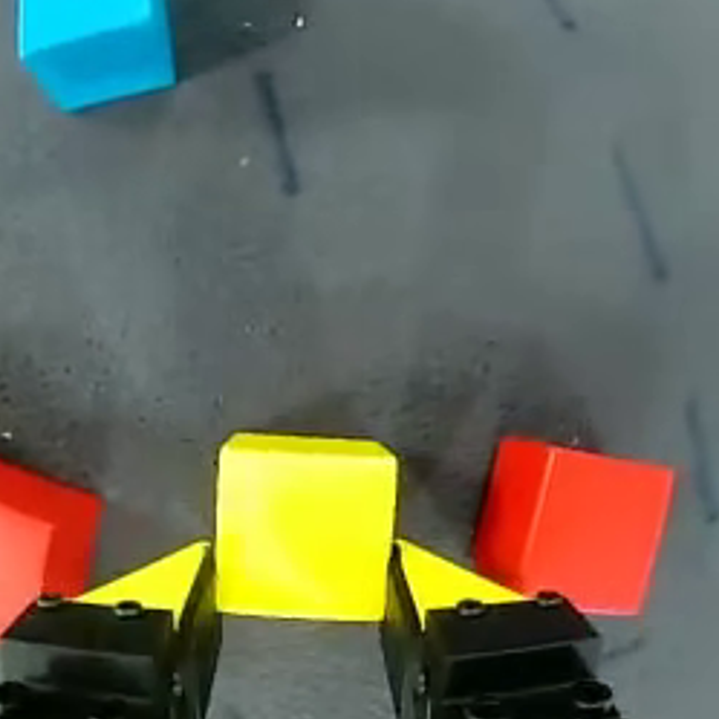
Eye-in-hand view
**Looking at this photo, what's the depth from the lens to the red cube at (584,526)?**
Roughly 9.8 cm.

